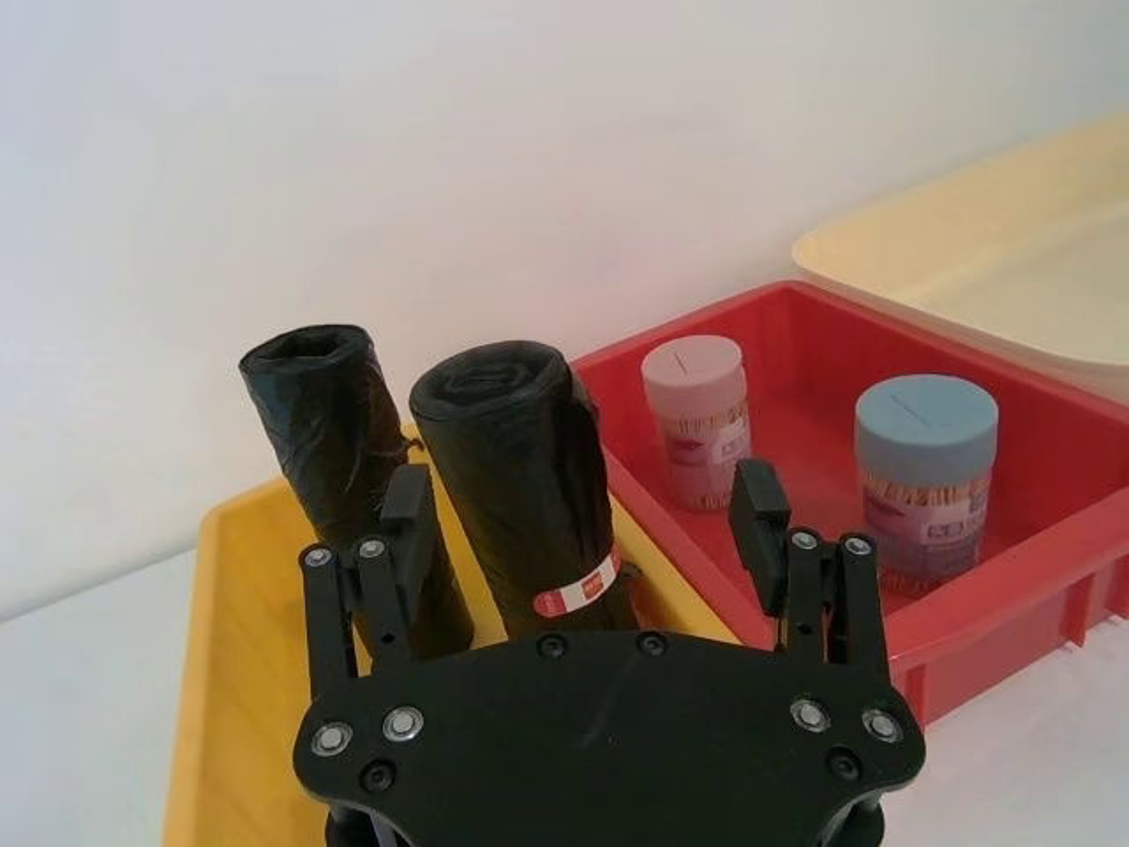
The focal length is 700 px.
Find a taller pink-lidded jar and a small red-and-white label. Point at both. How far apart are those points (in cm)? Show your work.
Taller pink-lidded jar: at (695, 387), depth ≈ 33.0 cm
Small red-and-white label: at (570, 599), depth ≈ 22.5 cm
Gap in the image plane ≈ 9.6 cm
Depth gap = 33.0 − 22.5 = 10.5 cm
Straight-line distance = √(gap in the image plane² + depth gap²) = √(9.6² + 10.5²) = 14.2 cm
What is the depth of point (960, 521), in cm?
27.1
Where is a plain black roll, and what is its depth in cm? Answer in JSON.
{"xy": [503, 413], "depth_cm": 18.7}
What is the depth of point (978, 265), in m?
0.544
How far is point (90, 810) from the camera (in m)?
0.298
